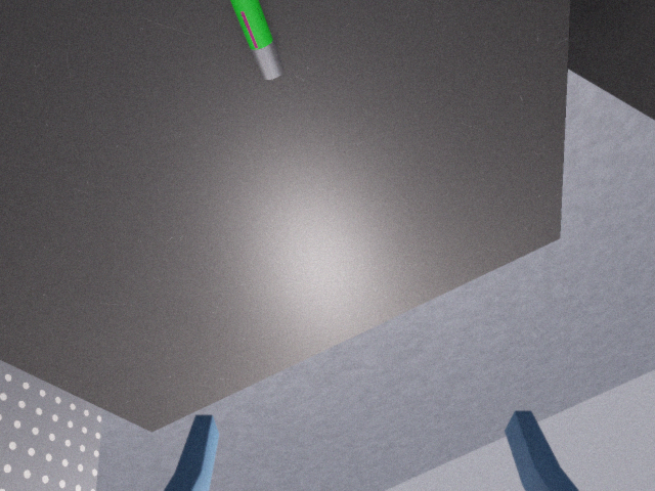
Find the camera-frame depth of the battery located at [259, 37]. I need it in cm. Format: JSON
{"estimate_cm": 31.7}
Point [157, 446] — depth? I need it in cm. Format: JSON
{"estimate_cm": 245.9}
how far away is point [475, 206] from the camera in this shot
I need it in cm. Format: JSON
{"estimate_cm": 53.0}
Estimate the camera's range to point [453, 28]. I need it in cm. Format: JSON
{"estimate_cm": 37.2}
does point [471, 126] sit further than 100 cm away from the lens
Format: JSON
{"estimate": false}
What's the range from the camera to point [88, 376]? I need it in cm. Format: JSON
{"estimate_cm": 54.2}
